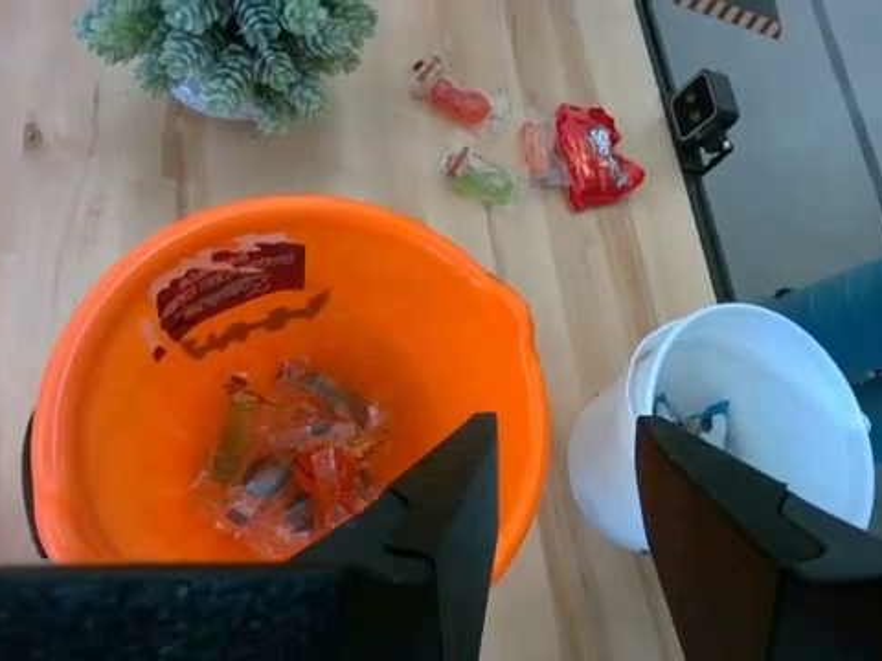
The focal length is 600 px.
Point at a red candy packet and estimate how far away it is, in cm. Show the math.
Location: (607, 175)
Endpoints: (588, 109), (610, 202)
Apparent span = √((610 − 588)² + (202 − 109)²) = 96 px
Actual span ≈ 7.5 cm
Distance = focal length × actual span / apparent span = 600 × 7.5 / 96 = 46.9 cm
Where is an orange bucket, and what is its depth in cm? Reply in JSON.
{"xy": [280, 278], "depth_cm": 25.4}
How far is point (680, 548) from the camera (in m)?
0.085
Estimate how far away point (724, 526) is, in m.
0.071
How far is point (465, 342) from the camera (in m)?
0.263
